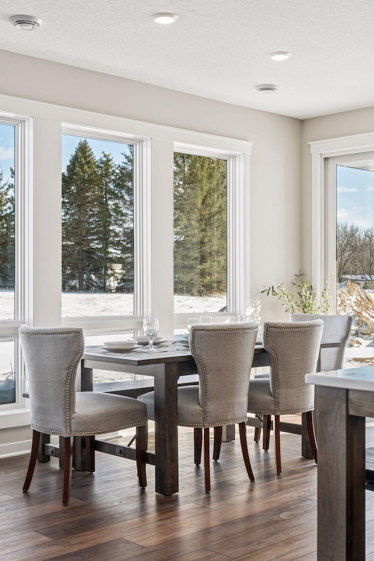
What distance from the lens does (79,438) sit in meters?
4.04

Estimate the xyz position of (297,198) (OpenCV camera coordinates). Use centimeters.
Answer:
(113, -83, 652)

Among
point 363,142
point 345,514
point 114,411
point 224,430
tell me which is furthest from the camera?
point 363,142

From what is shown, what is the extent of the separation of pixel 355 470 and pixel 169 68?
143 inches

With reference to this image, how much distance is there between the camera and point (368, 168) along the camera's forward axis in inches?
241

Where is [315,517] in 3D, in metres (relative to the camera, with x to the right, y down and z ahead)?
(0.64, 1.18, 3.18)

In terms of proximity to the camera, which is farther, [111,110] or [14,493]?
[111,110]

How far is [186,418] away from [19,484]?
109 centimetres

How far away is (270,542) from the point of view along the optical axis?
9.41ft

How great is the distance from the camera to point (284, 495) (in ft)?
11.6

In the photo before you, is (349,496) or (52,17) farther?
(52,17)

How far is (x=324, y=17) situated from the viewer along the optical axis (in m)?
3.88

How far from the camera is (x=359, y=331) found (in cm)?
614

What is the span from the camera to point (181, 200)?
5.69m

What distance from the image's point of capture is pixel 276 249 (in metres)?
6.32

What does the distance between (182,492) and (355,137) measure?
3.88 metres

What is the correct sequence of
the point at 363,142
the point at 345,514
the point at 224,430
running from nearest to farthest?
the point at 345,514 → the point at 224,430 → the point at 363,142

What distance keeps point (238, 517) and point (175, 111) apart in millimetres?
3510

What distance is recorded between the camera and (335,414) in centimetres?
208

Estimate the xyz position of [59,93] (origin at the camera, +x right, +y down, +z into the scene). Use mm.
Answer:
(-947, -1391, 4770)

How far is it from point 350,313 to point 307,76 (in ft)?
7.82

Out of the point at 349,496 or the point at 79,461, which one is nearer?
the point at 349,496

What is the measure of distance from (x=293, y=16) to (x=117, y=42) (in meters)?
1.20
